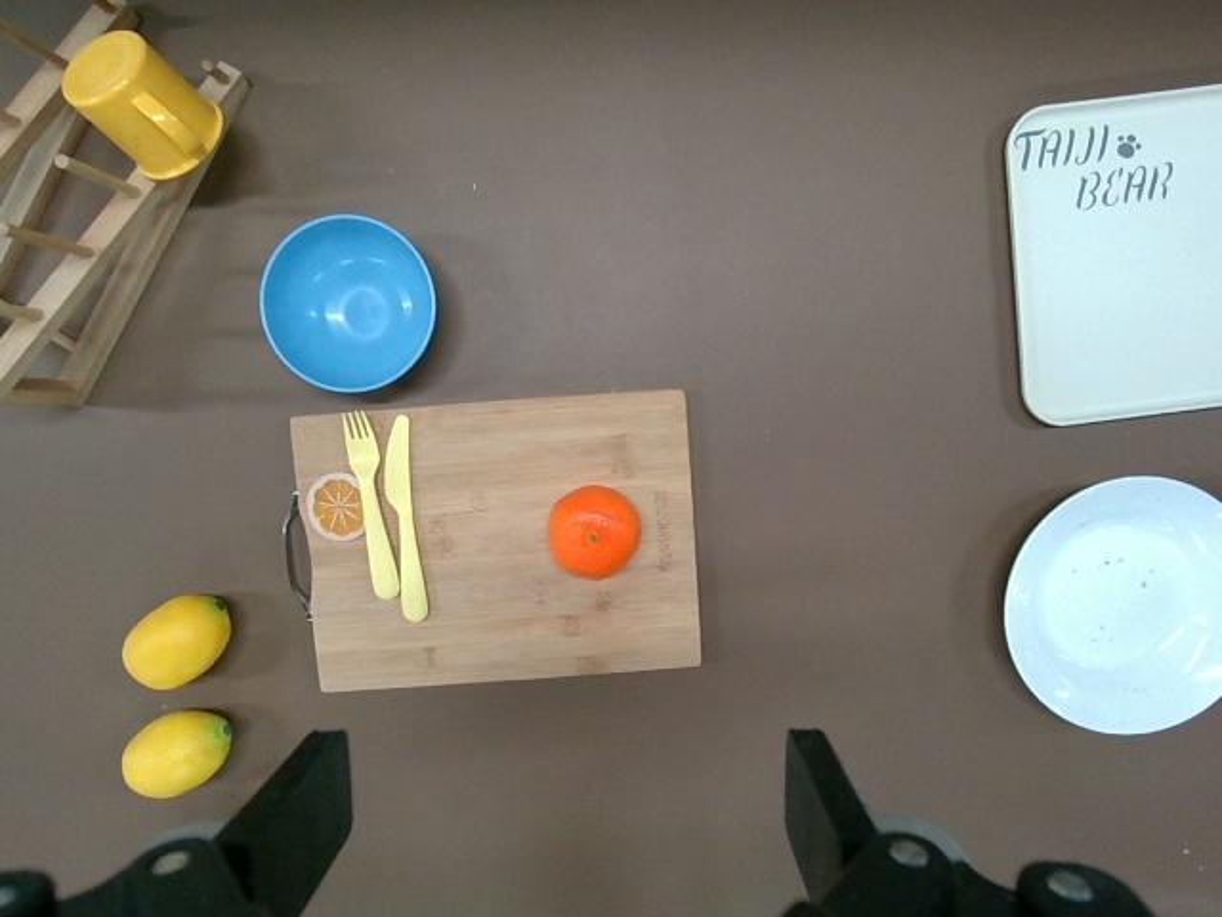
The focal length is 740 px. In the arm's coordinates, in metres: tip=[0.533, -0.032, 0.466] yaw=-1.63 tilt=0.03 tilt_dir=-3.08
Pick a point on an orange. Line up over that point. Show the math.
Orange: pixel (596, 520)
Going straight down, the gripper lands at: (603, 474)
Error right in the picture ≈ -0.004 m
Error up in the picture ≈ -0.027 m
Picture right, in the arm's axes = (cos(yaw), sin(yaw)) = (cos(-1.63), sin(-1.63)) = (-0.059, -0.998)
Picture up, in the arm's axes = (-sin(yaw), cos(yaw)) = (0.998, -0.059)
Move = error right · picture right + error up · picture up = -0.004 · (-0.059, -0.998) + (-0.027) · (0.998, -0.059) = (-0.027, 0.006) m
New position = tip + move = (0.533, -0.032) + (-0.027, 0.006) = (0.506, -0.026) m
Distance to move = √((-0.027)² + 0.006²) = 0.028 m
Lined up before moving (within 0.02 m)? 0.028 ≥ 0.02, so no
